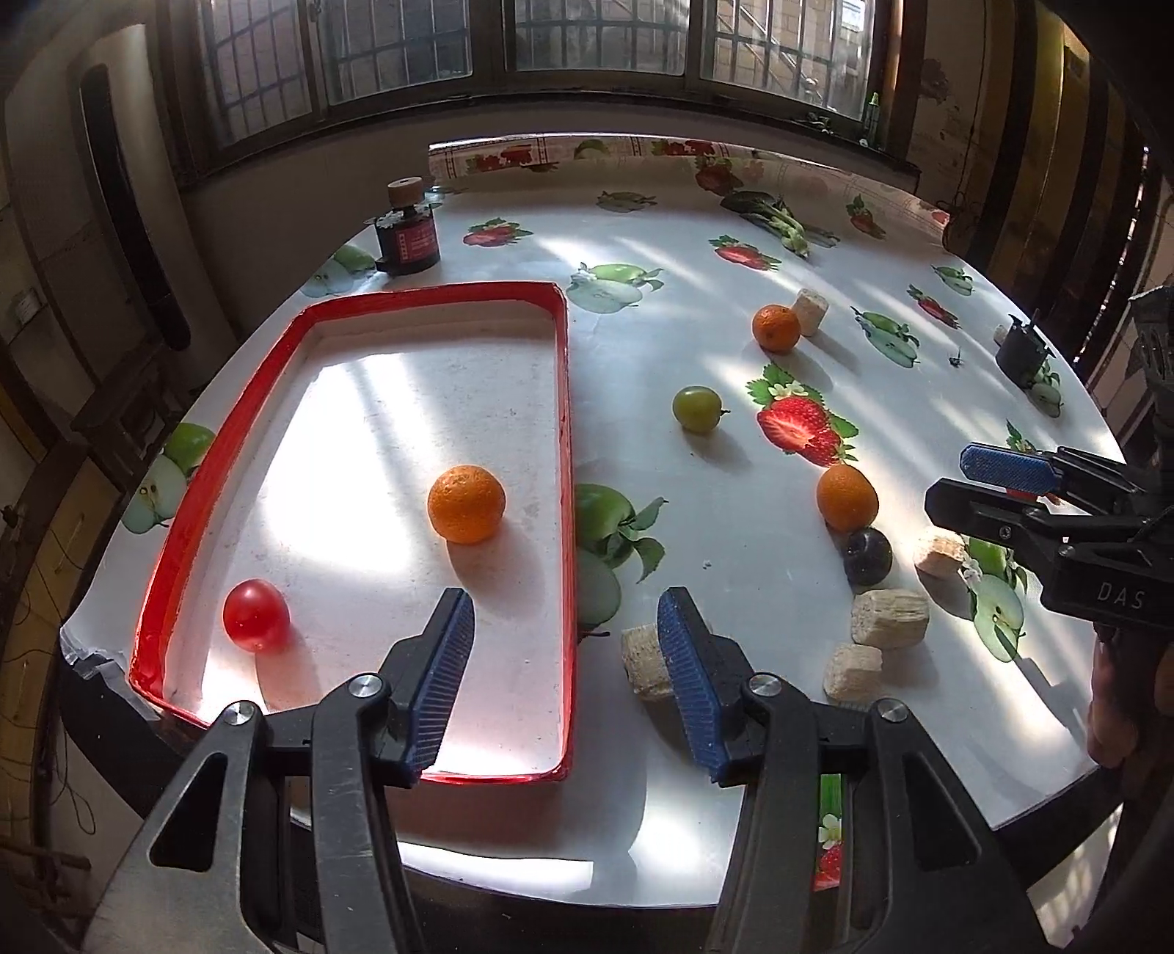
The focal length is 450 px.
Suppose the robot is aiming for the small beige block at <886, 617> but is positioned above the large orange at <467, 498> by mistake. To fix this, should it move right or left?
Right
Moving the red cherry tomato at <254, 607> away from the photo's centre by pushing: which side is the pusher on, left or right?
Right
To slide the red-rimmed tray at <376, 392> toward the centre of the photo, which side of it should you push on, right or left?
Left
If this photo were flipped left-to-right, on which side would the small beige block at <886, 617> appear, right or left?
Left
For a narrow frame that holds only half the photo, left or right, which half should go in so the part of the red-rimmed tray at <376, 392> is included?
Left
